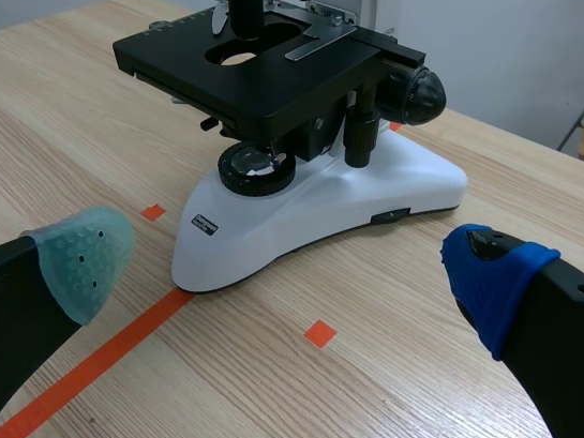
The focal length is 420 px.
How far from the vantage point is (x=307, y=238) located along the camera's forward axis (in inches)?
14.85

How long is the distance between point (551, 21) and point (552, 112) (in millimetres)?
282

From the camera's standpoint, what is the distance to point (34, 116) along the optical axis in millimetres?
560

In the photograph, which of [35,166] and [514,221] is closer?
[514,221]

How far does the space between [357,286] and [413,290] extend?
5.0cm

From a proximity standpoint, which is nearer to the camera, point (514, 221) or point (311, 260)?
point (311, 260)

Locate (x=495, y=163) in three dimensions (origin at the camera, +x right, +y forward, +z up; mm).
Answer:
(246, 491, 67)

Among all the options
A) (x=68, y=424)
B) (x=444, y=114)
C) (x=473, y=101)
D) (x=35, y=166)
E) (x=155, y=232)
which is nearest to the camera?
(x=68, y=424)

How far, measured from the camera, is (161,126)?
0.543 metres

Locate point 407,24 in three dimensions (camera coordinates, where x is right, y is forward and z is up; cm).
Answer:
(36.1, 129.3, 60.8)

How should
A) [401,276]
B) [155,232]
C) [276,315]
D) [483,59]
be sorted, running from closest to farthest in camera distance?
[276,315]
[401,276]
[155,232]
[483,59]

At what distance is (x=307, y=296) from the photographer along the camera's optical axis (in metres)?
0.363

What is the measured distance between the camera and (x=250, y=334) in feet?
1.106

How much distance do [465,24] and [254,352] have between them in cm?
124.9

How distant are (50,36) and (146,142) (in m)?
0.379

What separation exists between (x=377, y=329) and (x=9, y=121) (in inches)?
20.64

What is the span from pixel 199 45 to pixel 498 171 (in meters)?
0.368

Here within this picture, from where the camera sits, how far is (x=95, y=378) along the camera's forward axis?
12.34 inches

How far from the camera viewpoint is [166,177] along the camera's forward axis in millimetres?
475

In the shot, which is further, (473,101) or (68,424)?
(473,101)

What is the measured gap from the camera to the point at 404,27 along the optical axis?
51.33 inches

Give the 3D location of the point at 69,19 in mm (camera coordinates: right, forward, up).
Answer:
(-402, 784, 360)

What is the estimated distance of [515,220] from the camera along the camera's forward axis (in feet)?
1.395
